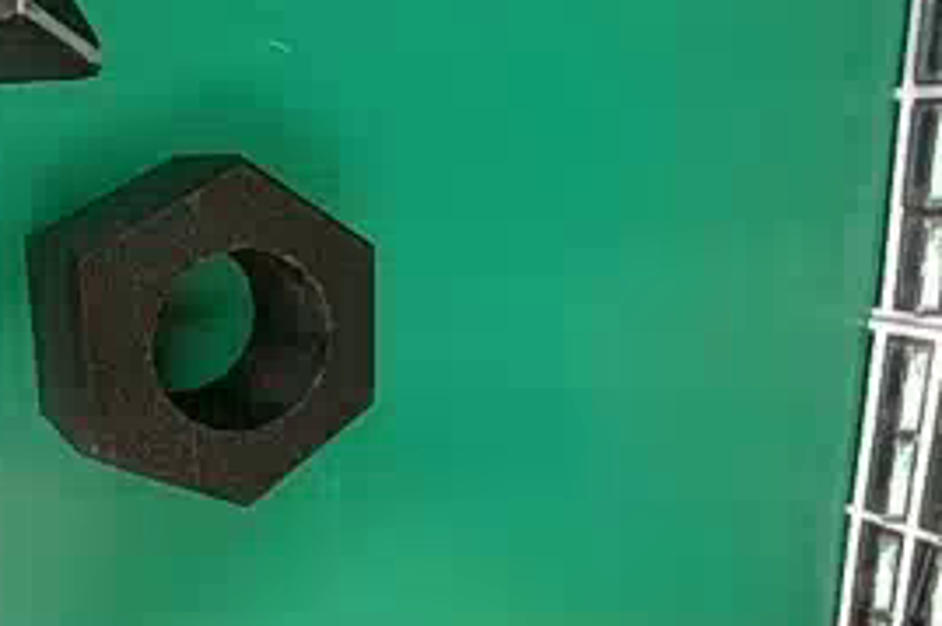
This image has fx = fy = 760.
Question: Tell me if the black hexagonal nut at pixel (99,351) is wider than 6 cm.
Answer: Yes

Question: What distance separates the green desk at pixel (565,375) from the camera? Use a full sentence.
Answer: Relative to the camera, the green desk at pixel (565,375) sits at a depth of 37.0 cm.

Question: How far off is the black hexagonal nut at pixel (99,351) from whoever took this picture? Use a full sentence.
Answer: In this image, the depth of the black hexagonal nut at pixel (99,351) is roughly 18.2 cm.

